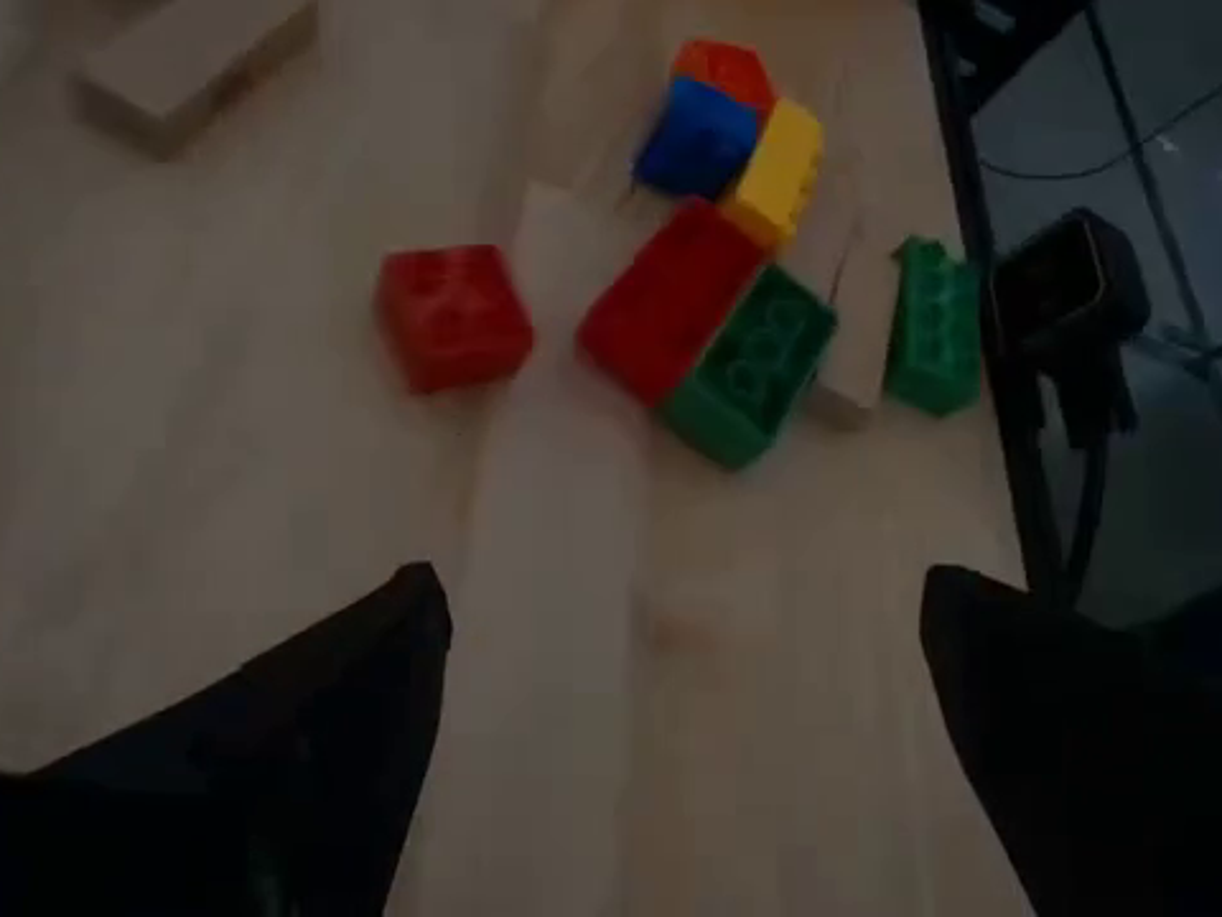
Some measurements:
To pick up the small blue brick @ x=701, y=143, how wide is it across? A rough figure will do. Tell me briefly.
Maybe 32 mm.

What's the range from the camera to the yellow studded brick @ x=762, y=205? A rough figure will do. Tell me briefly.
Depth: 266 mm.

